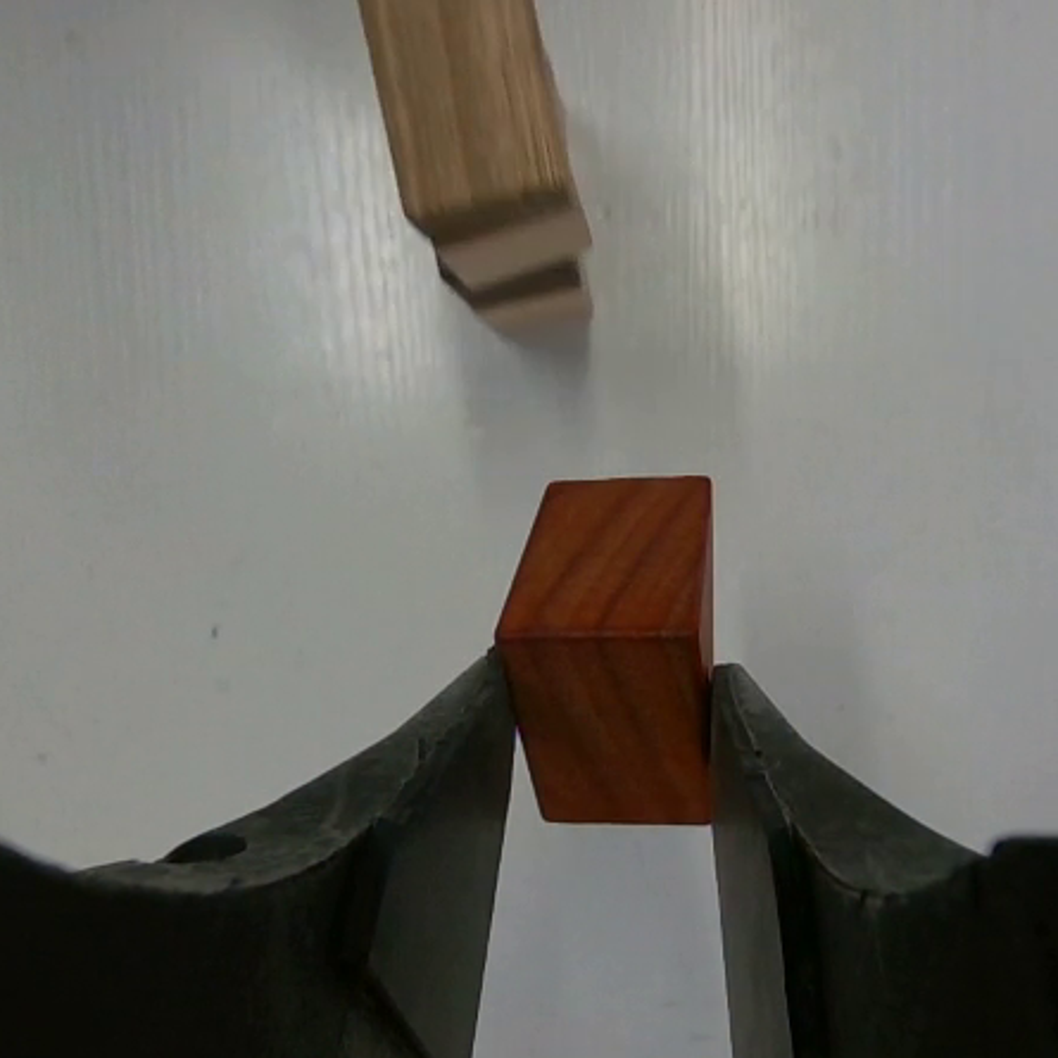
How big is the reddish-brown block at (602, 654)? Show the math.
Physical size ≈ 5.7 cm
Endpoints: (601, 821), (604, 481)
Apparent size = sqrt((604 - 601)^2 + (821 - 481)^2) = 340 px
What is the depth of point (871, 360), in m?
0.261
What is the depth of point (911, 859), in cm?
7.3
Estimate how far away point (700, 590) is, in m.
0.139
